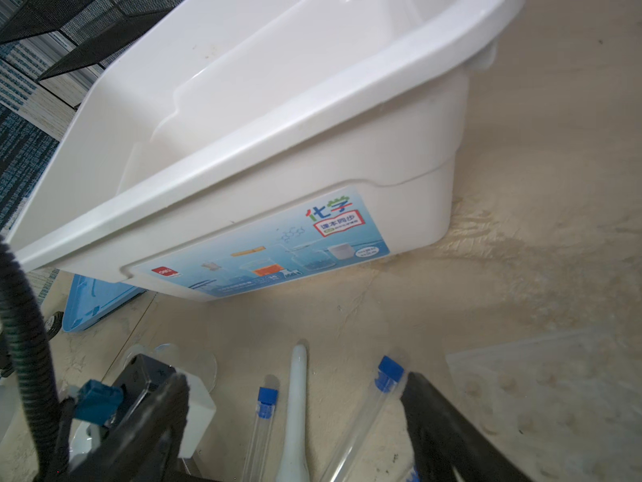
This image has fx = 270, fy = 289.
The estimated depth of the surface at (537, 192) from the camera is 21.7 cm.
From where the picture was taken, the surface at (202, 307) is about 30.8 cm away.
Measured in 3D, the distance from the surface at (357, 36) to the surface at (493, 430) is 31.1 cm.
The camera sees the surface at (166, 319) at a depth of 32.5 cm.
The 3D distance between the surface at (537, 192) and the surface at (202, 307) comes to 33.2 cm.
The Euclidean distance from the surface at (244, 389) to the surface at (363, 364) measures 11.4 cm.
